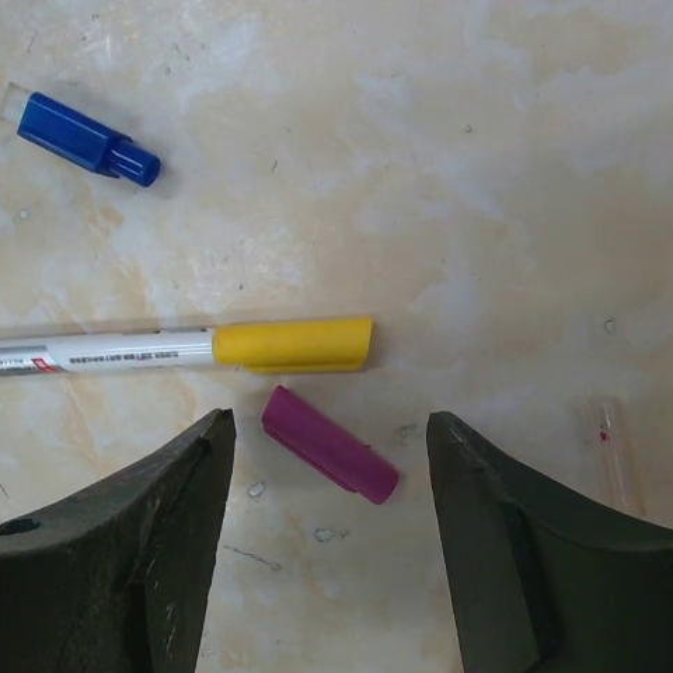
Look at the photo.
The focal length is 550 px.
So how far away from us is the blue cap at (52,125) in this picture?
13.5 centimeters
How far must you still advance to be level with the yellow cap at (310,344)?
1.1 centimeters
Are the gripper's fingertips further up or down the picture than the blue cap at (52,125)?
down
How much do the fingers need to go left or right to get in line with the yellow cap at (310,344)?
left 0.5 centimeters
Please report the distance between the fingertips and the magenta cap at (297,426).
1.0 centimeters
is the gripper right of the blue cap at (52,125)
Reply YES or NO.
YES
